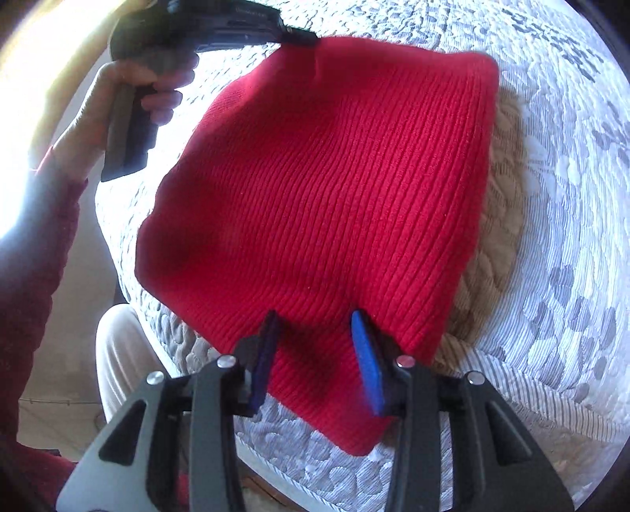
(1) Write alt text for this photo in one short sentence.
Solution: A wrist-camera view of black gripper jaws at a folded red knit item on a quilted surface, with a hand holding a black device nearby.
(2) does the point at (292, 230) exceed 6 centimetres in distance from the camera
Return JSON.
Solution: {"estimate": true}
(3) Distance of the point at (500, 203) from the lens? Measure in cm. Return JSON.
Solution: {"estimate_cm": 11.1}
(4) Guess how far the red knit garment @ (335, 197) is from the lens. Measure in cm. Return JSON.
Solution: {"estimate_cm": 11.9}
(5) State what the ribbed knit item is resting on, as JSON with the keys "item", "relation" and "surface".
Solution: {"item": "red ribbed knit item", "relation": "on", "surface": "light quilted fabric with a leaf-like pattern"}
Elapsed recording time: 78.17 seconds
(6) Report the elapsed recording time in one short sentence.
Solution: The elapsed recording time is 78.17 seconds.
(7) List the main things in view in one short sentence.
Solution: In view are a red ribbed knit item, a patterned quilted cover, black gripper jaws, and a hand holding a black device.
